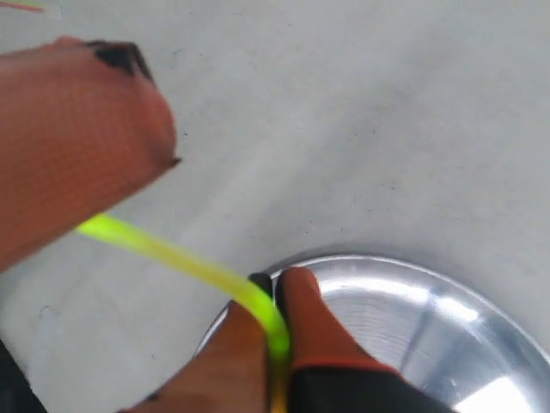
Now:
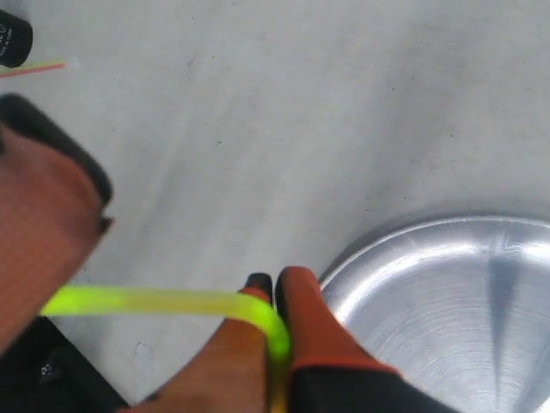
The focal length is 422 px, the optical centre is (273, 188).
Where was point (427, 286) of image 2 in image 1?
[341, 311]
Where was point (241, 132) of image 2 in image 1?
[210, 132]
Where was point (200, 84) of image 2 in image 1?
[181, 75]
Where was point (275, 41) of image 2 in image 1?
[263, 60]
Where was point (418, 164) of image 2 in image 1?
[360, 204]
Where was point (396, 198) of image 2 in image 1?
[334, 228]
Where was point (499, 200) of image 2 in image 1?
[417, 251]
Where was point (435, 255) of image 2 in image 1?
[354, 285]
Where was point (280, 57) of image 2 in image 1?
[264, 75]
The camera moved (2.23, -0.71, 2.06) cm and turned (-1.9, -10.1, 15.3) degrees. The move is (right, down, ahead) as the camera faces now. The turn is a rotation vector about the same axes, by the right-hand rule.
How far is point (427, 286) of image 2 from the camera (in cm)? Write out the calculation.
In image 1: (341, 311)
Lens distortion: small
Without the rotation = (341, 311) rotated by (1.9, 10.1, -15.3) degrees = (449, 269)
Parallax in x = 449 − 427 = 22 px
Pixels from centre = 449 − 273 = 176 px
Depth = (focal length × move right − pixels from centre × move ahead) / parallax = (422 × 2.23 − 176 × 2.06) / 22 = (941.06 − 362.56) / 22 = 578.5 / 22 = 26.3 cm
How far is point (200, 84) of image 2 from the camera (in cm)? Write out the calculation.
In image 1: (181, 75)
Lens distortion: small
Without the rotation = (181, 75) rotated by (1.9, 10.1, -15.3) degrees = (228, 81)
Parallax in x = 228 − 200 = 28 px
Pixels from centre = 228 − 273 = -45 px
Depth = (focal length × move right − pixels from centre × move ahead) / parallax = (422 × 2.23 − (-45) × 2.06) / 28 = (941.06 − (-92.7)) / 28 = 1033.76 / 28 = 36.9 cm
